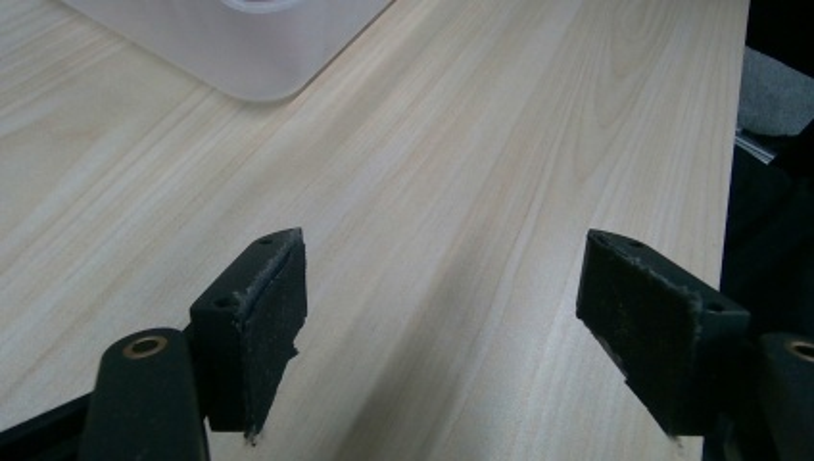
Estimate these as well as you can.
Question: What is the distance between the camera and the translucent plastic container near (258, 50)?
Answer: about 14cm

